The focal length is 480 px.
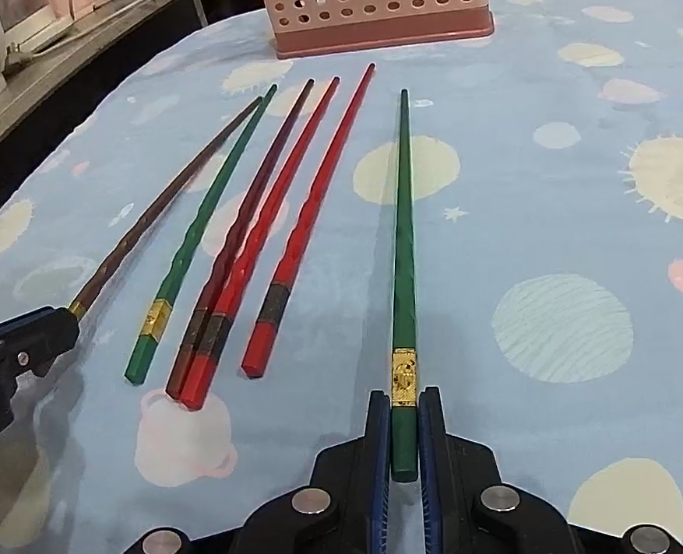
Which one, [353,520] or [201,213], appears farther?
[201,213]

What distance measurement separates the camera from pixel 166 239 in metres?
0.244

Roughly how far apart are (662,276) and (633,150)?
0.083 metres

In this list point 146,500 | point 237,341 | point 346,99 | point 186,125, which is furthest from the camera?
point 186,125

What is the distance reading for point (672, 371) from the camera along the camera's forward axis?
0.127 m

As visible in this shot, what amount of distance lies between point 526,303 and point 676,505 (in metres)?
0.087

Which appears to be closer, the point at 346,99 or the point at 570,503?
the point at 570,503

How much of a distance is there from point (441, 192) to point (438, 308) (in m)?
0.066

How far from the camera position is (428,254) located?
0.621 ft

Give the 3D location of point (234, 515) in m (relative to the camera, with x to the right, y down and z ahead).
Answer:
(-0.036, 0.074, 0.137)

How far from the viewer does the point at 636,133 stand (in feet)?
0.688

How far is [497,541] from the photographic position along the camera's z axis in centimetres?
6.4

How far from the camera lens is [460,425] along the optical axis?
0.140 metres

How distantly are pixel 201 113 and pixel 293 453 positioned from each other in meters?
0.282

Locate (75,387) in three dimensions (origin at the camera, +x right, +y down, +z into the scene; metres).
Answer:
(-0.122, 0.048, 0.191)

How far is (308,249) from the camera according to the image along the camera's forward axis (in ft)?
0.687

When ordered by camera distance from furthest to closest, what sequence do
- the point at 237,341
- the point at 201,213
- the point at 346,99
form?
the point at 346,99 > the point at 201,213 > the point at 237,341

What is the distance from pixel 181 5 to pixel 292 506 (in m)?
0.790

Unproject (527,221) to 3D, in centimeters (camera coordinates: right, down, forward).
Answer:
(7.6, -2.3, 18.8)

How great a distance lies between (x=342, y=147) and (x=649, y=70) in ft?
0.697

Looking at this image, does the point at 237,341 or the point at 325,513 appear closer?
the point at 325,513

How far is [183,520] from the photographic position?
5.49 inches

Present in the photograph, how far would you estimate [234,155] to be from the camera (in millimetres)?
279
